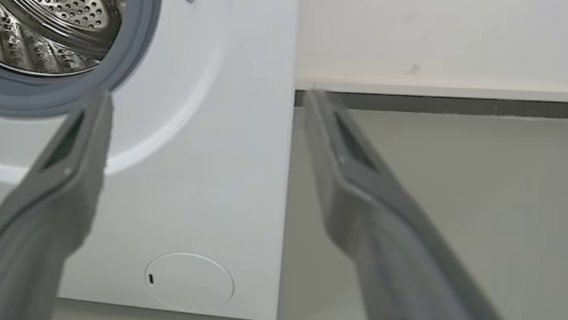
Give me the range from the camera to the spot at x=424, y=22. Reply in plain English.
105.2cm or so.

Using depth, how far is the spot at x=493, y=37 from the spot at x=424, y=22? Reply in plain English.
Best guess: 14.8cm.

distance the spot at x=251, y=46 and the spot at x=31, y=255
Reply in plain English.
It comes to 38.9cm.

The spot at x=451, y=193 and the spot at x=31, y=255: which one is nearer to the camera? Reply in plain English.
I'd say the spot at x=31, y=255.

